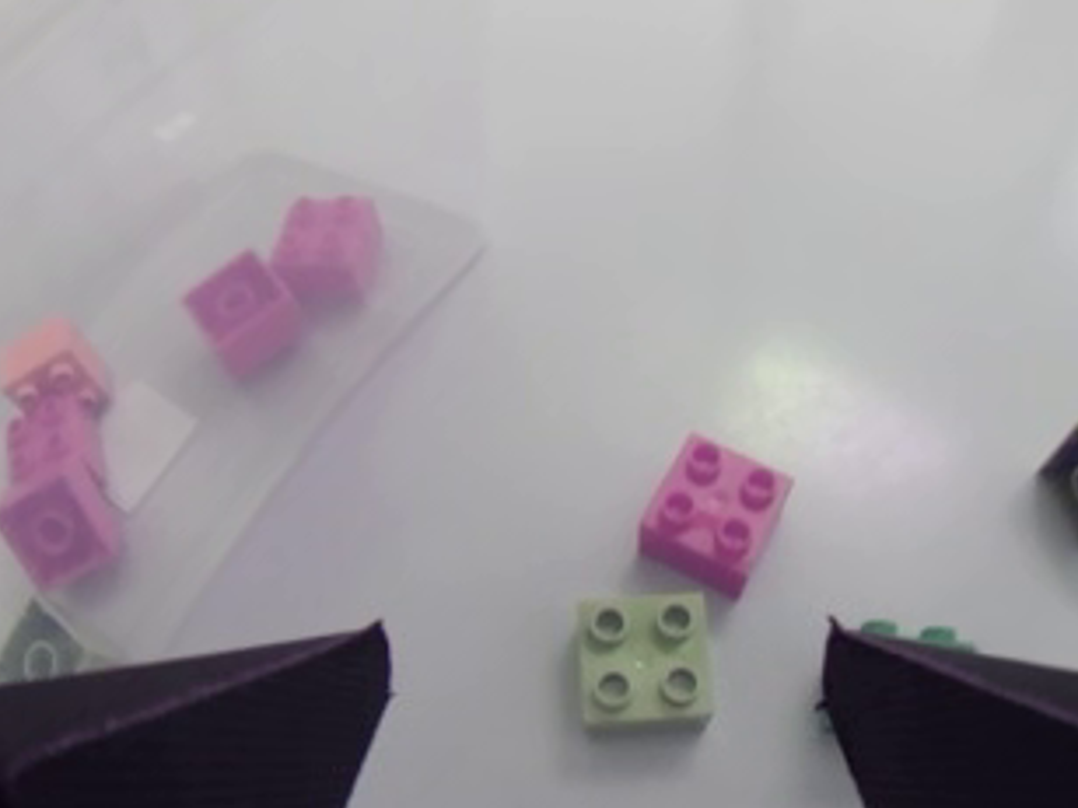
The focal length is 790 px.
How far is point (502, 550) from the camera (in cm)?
22.2
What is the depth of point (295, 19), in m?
0.14
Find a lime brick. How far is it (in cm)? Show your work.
Location: (645, 659)
Opposite edges: (577, 664), (707, 658)
Size in the image = √((707 − 577)² + (664 − 658)²) = 130 px
Real size ≈ 3.1 cm
Depth = focal length × real size ÷ size in the image = 790 × 3.1 ÷ 130 = 18.8 cm
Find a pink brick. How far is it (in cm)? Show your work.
Location: (712, 515)
Opposite edges: (684, 571), (742, 455)
Size in the image = √((742 − 684)² + (571 − 455)²) = 130 px
Real size ≈ 3.5 cm
Depth = focal length × real size ÷ size in the image = 790 × 3.5 ÷ 130 = 21.3 cm
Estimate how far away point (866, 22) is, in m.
0.36
